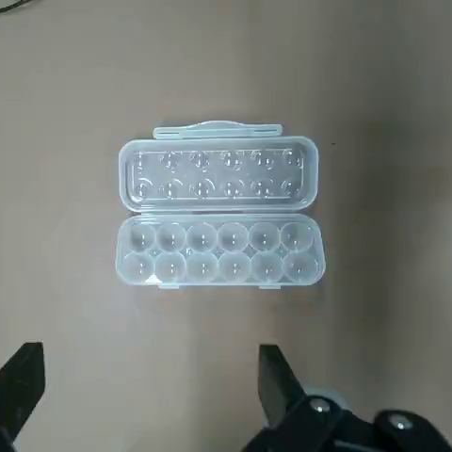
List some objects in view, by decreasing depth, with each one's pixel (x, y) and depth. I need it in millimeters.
1. clear plastic egg carton: [210, 166], 575 mm
2. clear plastic egg carton: [264, 250], 565 mm

